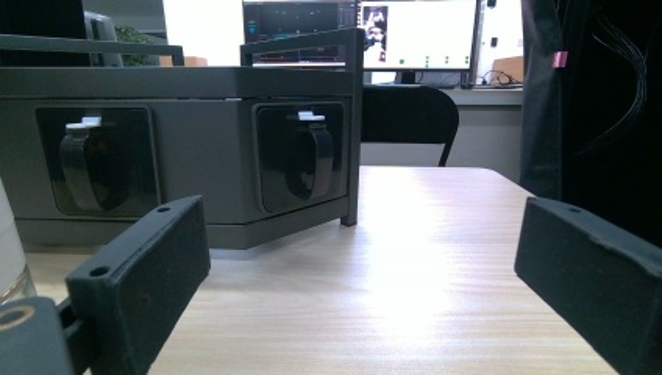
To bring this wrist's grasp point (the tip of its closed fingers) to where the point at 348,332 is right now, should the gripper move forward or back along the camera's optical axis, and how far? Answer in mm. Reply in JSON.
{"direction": "forward", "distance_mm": 28}

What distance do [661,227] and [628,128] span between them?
374mm

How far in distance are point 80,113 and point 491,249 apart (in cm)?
24.6

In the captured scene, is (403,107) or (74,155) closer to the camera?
(74,155)

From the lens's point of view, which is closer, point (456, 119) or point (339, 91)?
point (339, 91)

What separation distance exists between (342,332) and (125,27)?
4306 mm

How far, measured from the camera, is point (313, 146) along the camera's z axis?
179 millimetres

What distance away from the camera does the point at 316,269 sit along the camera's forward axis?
0.189 metres

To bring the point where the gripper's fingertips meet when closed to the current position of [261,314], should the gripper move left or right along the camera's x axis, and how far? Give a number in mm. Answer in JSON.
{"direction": "left", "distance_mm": 40}

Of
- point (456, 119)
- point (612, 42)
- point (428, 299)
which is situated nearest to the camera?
point (428, 299)

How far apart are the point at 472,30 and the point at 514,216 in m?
1.733

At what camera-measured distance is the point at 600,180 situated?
3.911 feet

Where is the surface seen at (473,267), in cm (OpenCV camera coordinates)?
(8.1, 4.6, 19.2)

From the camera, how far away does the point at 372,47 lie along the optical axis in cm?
179.5

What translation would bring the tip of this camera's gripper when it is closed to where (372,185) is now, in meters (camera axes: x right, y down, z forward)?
(0.034, -0.009, 0.239)

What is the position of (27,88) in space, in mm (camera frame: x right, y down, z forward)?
(-155, -51, 172)

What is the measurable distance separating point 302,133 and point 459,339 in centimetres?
12.3

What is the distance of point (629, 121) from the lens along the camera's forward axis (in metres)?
1.091

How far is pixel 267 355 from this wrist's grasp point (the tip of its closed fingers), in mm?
67

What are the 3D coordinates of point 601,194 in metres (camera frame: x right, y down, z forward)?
(0.970, 0.026, 1.205)

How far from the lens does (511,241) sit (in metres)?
0.226

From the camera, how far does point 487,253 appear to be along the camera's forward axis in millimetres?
209

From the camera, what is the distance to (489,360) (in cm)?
12.7

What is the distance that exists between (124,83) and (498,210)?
279mm

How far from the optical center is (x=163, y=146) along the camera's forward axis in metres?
0.174

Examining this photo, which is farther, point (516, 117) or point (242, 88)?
point (516, 117)

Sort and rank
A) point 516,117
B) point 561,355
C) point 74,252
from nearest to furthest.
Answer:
point 561,355 → point 74,252 → point 516,117
